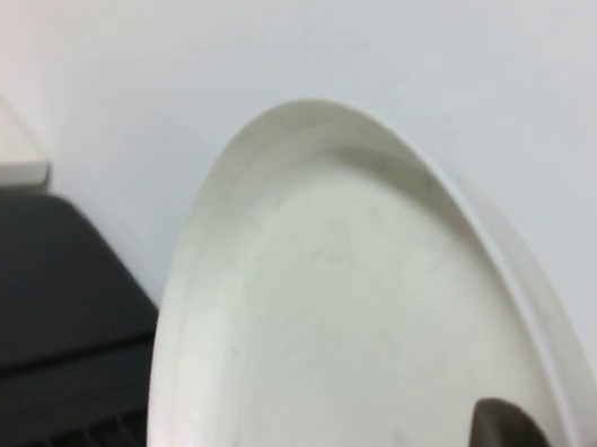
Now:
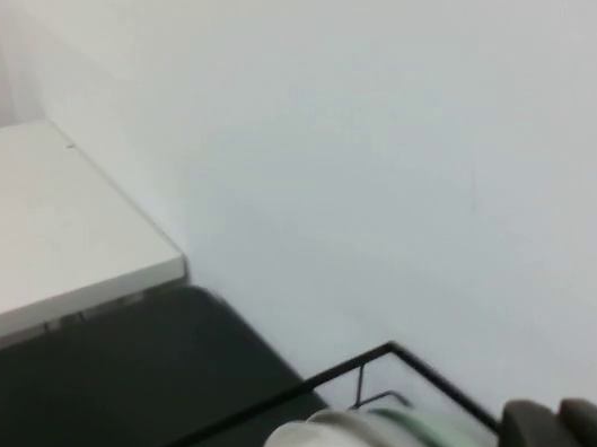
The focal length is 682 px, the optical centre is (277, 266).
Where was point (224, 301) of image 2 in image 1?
[89, 219]
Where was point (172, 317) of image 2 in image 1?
[40, 221]
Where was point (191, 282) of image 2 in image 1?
[50, 190]
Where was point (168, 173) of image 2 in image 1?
[59, 67]
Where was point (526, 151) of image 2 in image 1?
[479, 151]
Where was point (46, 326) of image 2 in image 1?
out of view
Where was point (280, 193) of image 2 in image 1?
[198, 124]
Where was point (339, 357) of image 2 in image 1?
hidden
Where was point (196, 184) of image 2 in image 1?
[93, 88]
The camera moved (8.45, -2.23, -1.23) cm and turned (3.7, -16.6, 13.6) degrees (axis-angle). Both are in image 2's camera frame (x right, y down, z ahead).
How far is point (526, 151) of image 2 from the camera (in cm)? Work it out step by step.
Match in image 1: (479, 151)
Lens distortion: small
Without the rotation = (479, 151) rotated by (-3.7, 16.6, -13.6) degrees = (681, 108)
Parallax in x = 681 - 526 = 155 px
Pixels from centre = 681 - 277 = 404 px
Depth = (focal length * move right - pixels from centre * move ahead) / parallax = (682 * 8.45 - 404 * (-1.23)) / 155 = (5762.9 - (-496.92)) / 155 = 6259.82 / 155 = 40.4 cm
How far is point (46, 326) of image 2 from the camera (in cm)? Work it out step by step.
Match in image 1: out of view, so can't triangulate
Depth ≈ 88.0 cm
